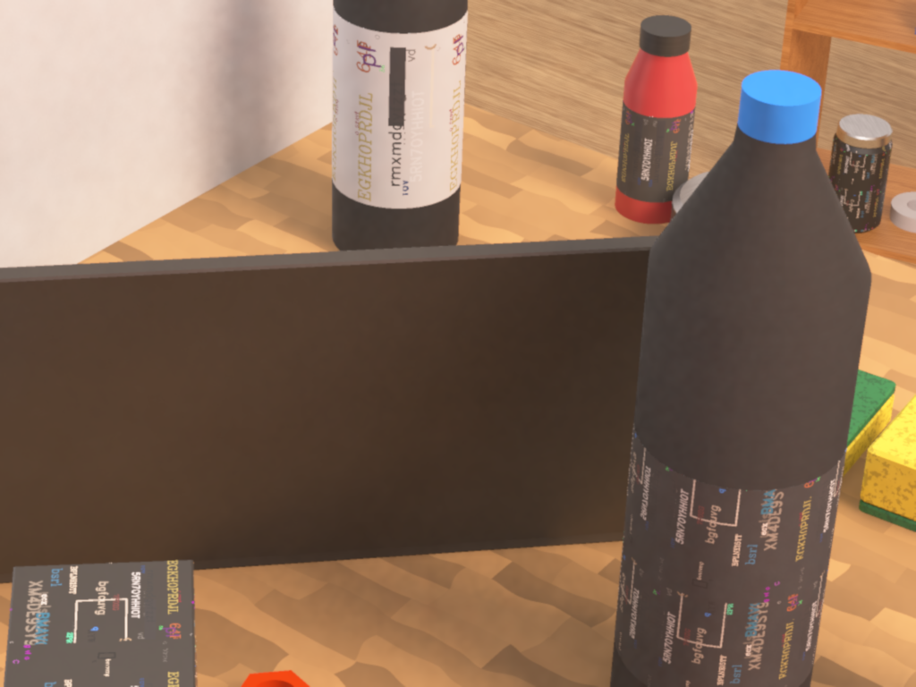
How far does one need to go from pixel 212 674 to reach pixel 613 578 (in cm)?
20.2

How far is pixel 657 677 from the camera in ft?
3.269

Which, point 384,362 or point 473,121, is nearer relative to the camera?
point 384,362

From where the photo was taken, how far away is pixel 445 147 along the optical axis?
1337mm

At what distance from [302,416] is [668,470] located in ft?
0.604

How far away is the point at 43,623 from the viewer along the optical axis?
80.5cm

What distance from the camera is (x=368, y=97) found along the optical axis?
1311 mm

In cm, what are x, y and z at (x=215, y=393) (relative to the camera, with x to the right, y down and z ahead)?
(-10.6, 2.2, 102.0)

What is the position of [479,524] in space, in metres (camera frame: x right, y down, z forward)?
(0.011, 0.087, 1.126)

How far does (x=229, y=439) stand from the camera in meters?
1.047

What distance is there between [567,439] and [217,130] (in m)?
0.431

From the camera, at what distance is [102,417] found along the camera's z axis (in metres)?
1.023

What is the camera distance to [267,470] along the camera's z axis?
106.9cm

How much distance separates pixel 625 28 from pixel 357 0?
2101mm

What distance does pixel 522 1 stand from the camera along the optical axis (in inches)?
134.36

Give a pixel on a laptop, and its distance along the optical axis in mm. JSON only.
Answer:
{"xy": [318, 403], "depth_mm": 1036}

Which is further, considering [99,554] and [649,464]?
[99,554]

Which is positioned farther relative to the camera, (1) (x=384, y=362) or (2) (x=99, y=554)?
(2) (x=99, y=554)
